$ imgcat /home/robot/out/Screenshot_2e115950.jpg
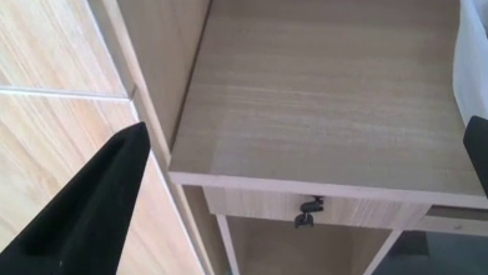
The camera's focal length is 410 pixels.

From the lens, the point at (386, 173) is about 44.2 cm away.
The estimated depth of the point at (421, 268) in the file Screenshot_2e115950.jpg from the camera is 103.6 cm.
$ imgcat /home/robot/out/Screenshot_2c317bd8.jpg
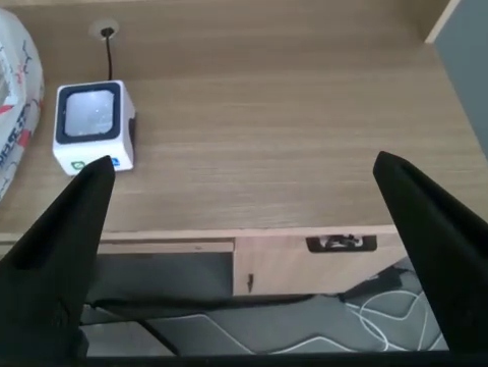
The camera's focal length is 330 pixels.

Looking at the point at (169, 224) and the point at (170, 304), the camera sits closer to the point at (169, 224).
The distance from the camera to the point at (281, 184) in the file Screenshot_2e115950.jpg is 44.4 cm.
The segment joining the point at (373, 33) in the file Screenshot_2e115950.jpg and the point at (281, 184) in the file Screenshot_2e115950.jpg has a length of 27.2 cm.
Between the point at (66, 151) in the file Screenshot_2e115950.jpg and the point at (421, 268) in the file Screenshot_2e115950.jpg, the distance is 92.4 cm.
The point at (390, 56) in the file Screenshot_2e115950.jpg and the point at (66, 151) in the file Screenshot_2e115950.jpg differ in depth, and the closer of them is the point at (66, 151) in the file Screenshot_2e115950.jpg.
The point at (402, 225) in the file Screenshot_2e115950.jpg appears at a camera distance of 54.6 cm.
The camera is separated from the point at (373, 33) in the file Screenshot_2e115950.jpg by 57.2 cm.
